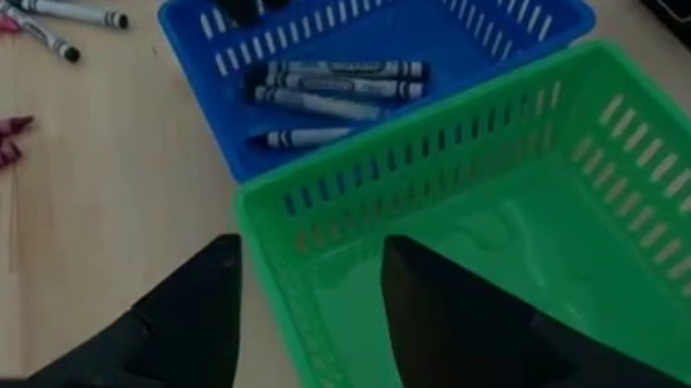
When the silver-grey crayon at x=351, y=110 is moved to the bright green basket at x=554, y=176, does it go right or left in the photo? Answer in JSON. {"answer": "right"}
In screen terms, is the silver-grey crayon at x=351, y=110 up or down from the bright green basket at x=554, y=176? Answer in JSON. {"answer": "up"}
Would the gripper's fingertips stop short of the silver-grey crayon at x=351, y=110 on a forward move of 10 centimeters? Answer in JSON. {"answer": true}
